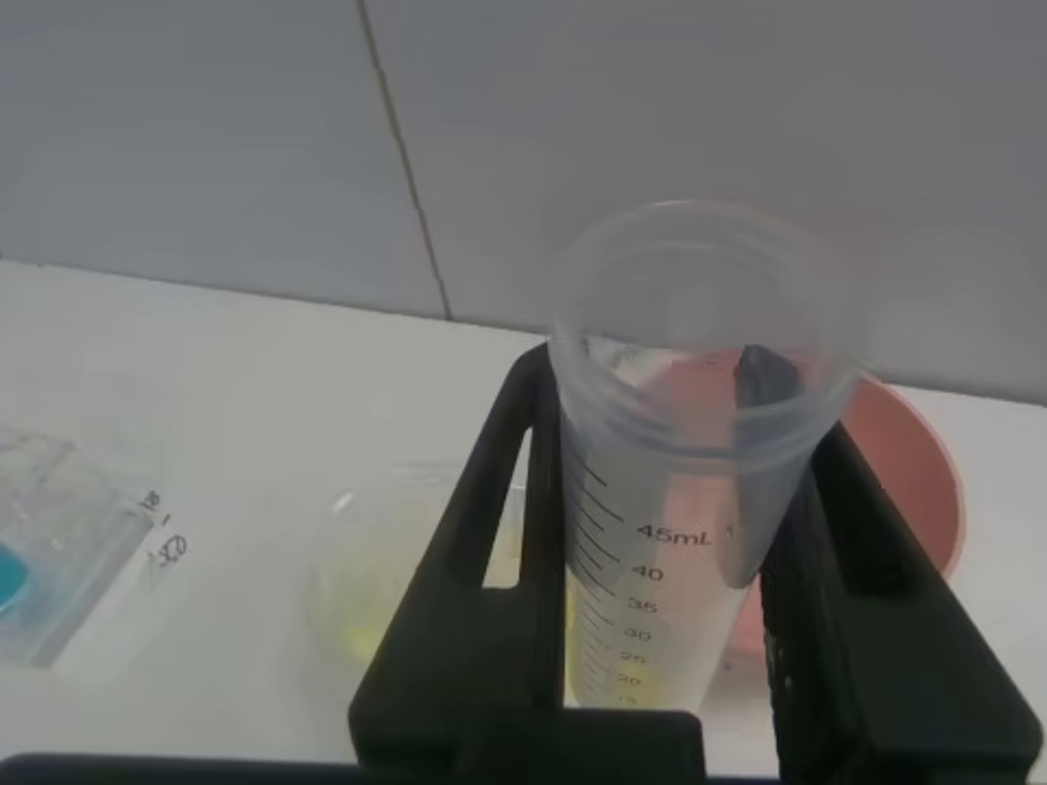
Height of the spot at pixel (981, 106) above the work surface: 16.8 centimetres
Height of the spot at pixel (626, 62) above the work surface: 17.8 centimetres
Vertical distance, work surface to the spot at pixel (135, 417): 0.0 centimetres
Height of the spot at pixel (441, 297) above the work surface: 2.0 centimetres
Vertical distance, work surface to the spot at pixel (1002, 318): 5.7 centimetres
